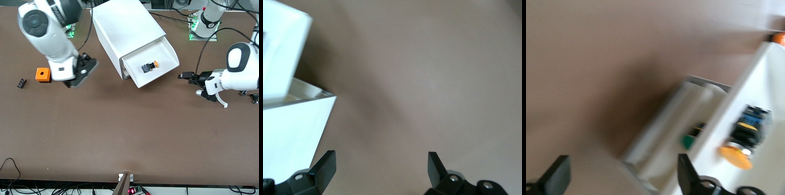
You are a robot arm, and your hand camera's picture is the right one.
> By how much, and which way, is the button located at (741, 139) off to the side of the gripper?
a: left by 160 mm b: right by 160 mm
b
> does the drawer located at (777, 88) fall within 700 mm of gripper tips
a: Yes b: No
a
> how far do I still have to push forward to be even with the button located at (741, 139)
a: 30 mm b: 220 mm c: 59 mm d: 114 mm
d
